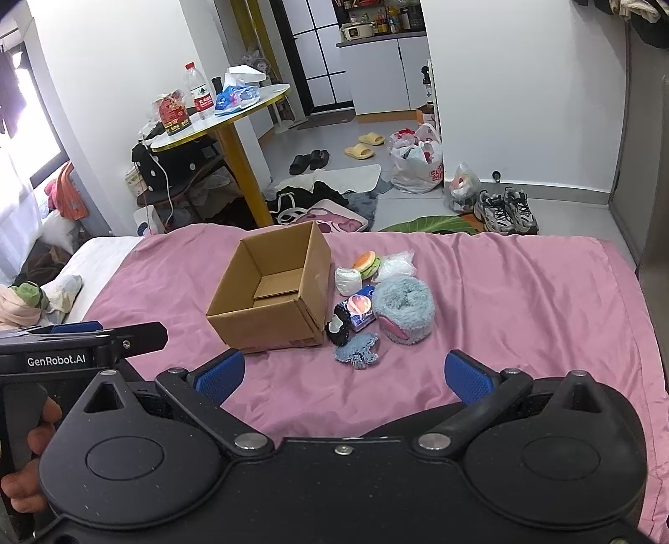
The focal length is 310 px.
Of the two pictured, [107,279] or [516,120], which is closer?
[107,279]

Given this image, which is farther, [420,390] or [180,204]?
[180,204]

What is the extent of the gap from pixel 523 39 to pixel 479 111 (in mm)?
396

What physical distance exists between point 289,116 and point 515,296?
313.3 cm

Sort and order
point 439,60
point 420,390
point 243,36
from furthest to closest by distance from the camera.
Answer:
point 243,36, point 439,60, point 420,390

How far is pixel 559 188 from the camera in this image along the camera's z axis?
116.6 centimetres

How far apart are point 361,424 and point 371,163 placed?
67.88 inches

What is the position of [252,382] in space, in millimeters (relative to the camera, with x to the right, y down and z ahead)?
(-134, 155, 422)

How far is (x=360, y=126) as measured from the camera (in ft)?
7.839

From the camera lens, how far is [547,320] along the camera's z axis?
35.5cm

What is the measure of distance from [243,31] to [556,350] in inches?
136.94

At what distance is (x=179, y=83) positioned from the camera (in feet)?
4.133

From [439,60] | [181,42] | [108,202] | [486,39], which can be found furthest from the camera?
[108,202]

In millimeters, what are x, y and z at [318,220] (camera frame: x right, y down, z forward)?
(-107, -238, 1309)

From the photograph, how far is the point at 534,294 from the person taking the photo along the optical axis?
393mm

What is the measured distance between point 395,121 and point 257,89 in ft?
5.872

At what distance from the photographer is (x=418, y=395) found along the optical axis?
352 millimetres

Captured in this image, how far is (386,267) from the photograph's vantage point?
1.613 ft

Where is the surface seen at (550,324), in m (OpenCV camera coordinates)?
(0.278, 0.065, 0.350)

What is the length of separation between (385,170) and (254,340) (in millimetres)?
1506

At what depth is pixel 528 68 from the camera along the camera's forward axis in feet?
2.833

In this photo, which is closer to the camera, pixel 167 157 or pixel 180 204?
pixel 167 157

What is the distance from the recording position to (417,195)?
146.3 cm
